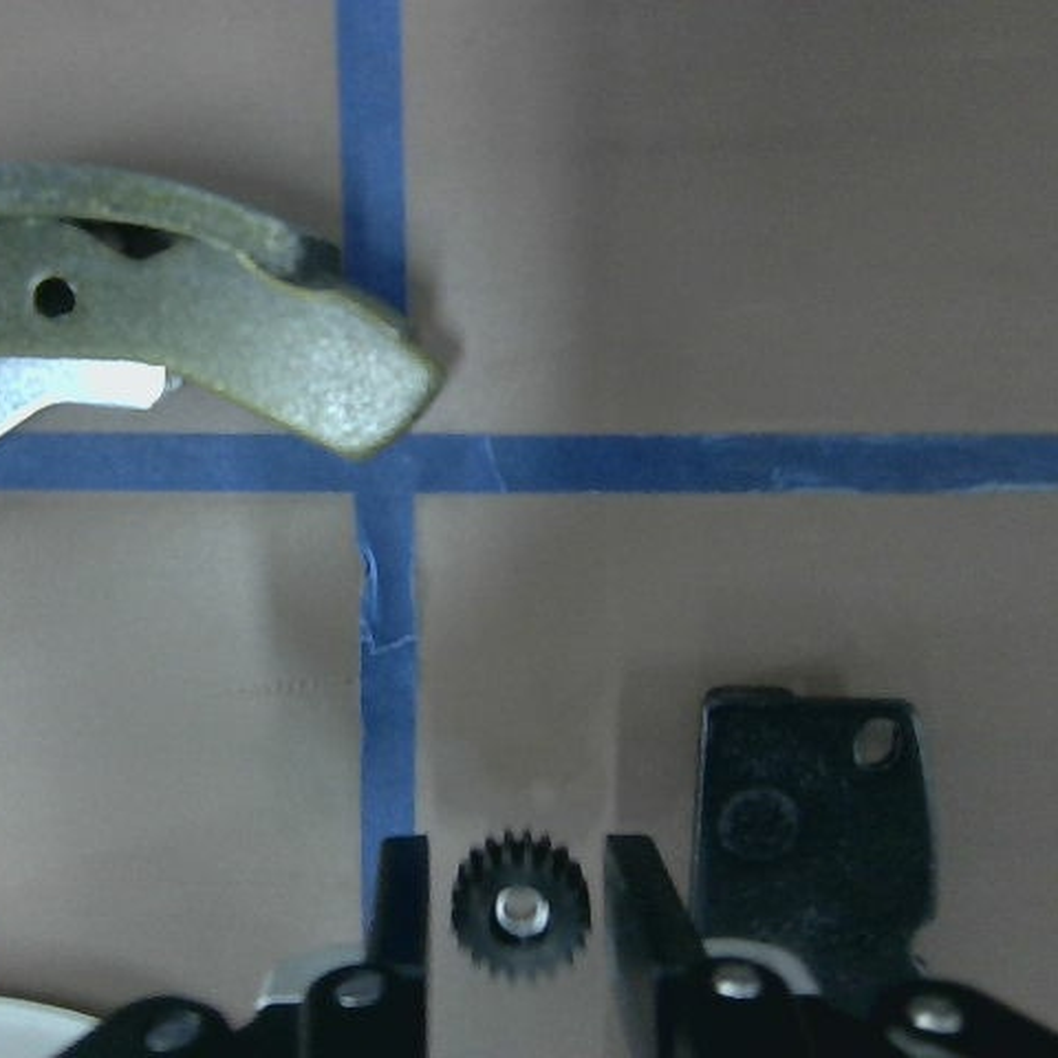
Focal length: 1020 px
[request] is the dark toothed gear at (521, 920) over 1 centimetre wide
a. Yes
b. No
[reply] a. Yes
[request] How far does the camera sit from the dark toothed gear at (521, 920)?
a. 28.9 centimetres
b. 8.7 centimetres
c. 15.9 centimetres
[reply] c. 15.9 centimetres
